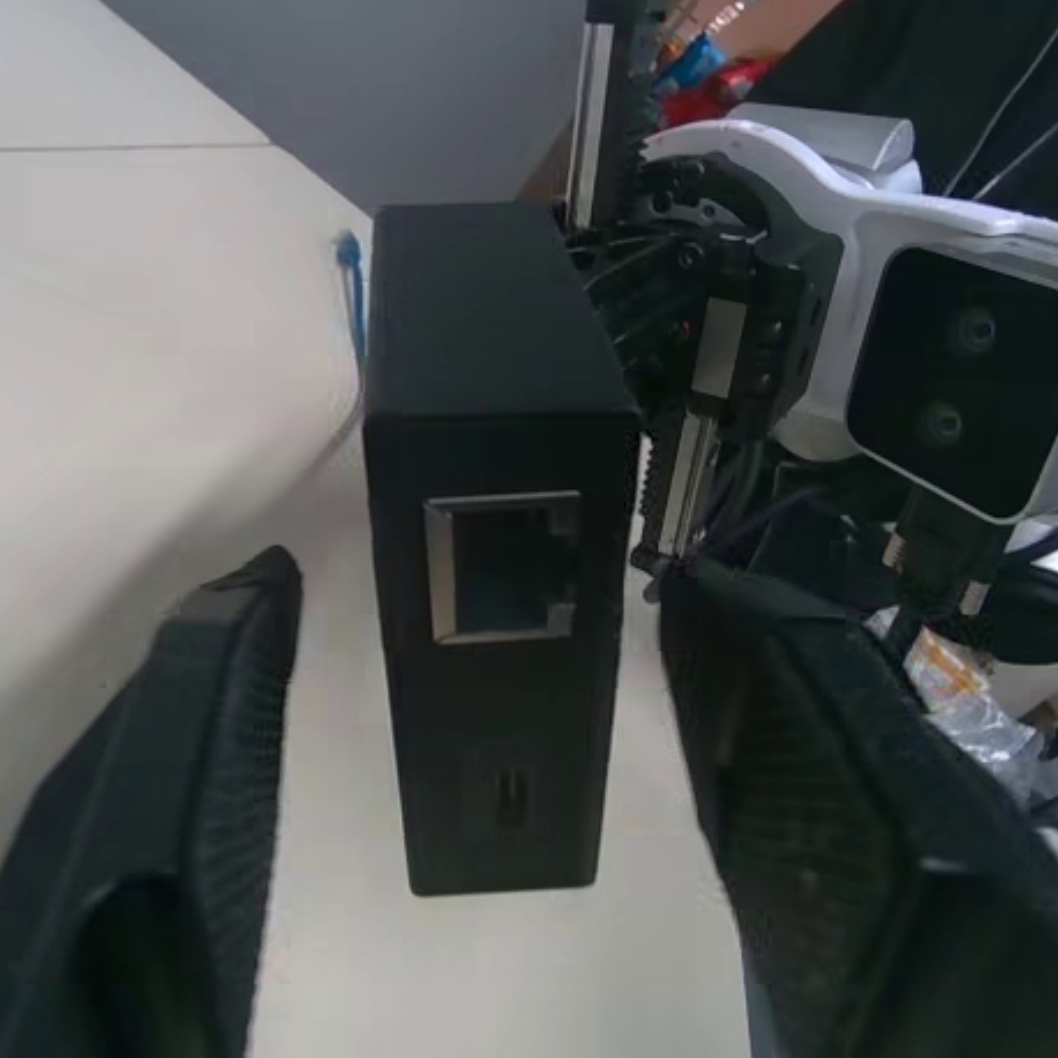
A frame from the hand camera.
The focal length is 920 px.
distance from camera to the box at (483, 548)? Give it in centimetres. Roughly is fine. Depth: 9 cm.
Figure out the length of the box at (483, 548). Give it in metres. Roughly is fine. 0.09 m, roughly.
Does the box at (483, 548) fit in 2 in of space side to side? yes
